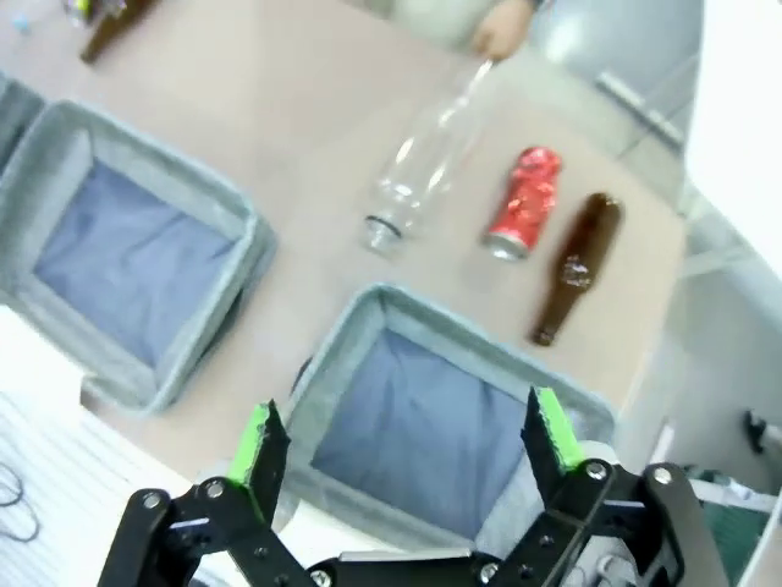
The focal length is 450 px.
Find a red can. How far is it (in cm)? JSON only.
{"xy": [526, 202], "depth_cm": 45.2}
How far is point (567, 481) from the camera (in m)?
0.091
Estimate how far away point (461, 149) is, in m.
0.498
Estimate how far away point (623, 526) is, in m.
0.087
